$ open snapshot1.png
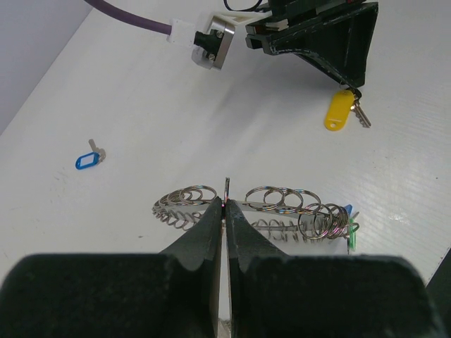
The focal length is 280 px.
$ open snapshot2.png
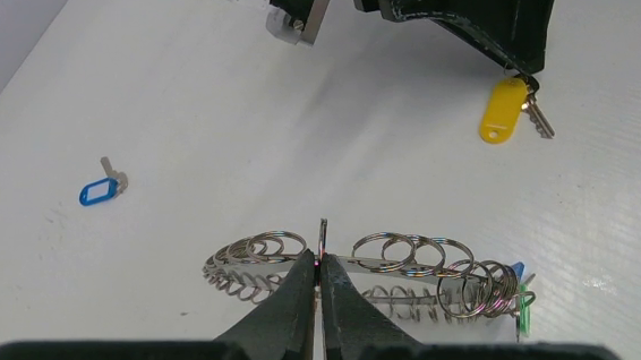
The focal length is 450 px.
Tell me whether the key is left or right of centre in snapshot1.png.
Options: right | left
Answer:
right
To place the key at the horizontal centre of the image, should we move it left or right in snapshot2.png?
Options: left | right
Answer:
left
